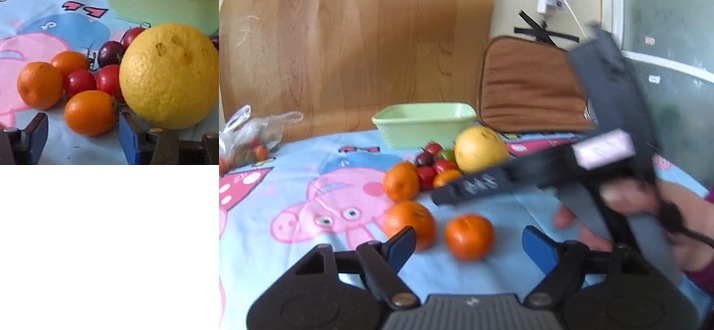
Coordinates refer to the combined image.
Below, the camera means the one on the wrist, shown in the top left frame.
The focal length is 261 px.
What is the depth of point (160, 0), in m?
0.238
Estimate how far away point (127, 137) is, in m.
0.110
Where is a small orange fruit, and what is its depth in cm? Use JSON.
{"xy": [89, 112], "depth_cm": 16.2}
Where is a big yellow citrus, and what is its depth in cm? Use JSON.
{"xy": [171, 75], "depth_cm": 13.3}
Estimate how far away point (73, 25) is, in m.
0.319
